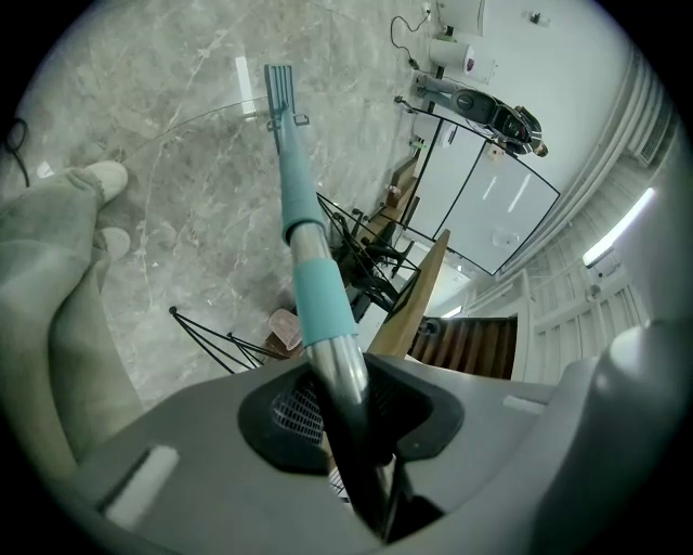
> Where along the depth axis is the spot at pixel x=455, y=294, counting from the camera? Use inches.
150.5
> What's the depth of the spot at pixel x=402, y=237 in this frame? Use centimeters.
367.0
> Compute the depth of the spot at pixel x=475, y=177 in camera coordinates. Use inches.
44.7
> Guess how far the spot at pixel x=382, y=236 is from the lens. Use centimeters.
118.3
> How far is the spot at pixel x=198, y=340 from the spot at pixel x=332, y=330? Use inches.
24.3
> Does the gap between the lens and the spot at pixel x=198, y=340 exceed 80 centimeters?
No
